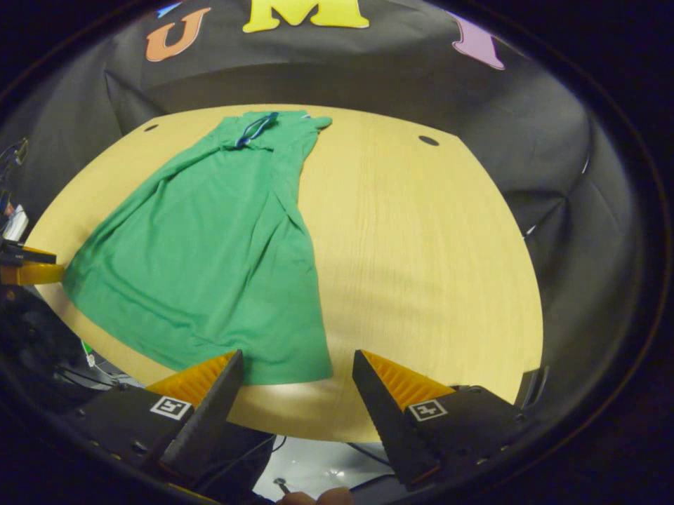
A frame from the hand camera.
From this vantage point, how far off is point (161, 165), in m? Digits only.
0.291
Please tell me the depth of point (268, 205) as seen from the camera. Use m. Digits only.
0.248
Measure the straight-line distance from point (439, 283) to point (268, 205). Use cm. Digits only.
21.5
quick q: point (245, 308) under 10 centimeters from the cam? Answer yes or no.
no
